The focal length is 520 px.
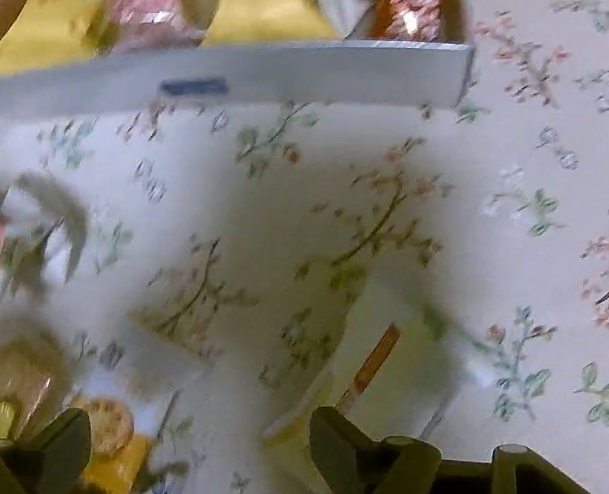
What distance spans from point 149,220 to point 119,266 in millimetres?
27

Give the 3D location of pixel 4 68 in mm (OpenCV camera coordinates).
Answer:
(-154, -101, 233)

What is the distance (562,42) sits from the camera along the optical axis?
248 mm

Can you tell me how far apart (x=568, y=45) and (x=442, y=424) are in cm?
21.1

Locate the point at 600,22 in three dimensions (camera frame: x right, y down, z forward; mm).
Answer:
(181, -134, 251)

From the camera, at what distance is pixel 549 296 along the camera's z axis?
21.0cm

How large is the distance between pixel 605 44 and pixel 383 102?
14.8 cm

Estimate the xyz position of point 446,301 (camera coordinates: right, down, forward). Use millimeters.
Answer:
(60, 21, 213)

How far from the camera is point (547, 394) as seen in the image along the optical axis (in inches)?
7.79

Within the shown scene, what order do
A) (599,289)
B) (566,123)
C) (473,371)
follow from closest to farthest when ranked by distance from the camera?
1. (473,371)
2. (599,289)
3. (566,123)

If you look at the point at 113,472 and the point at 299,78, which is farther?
the point at 299,78

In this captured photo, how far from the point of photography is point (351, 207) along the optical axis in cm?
22.9

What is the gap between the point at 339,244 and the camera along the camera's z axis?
224 millimetres

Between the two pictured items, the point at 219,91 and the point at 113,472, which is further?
the point at 219,91

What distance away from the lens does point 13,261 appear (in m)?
0.194

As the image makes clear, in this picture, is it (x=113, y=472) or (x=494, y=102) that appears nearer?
(x=113, y=472)

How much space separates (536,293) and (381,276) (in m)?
0.070

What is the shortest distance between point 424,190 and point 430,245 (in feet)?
0.085

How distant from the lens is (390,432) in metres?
0.183

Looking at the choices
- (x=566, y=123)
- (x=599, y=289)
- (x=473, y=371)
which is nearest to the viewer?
(x=473, y=371)

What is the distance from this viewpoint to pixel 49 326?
0.230m

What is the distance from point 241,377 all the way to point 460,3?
189 millimetres

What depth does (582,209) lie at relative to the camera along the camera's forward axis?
220 mm
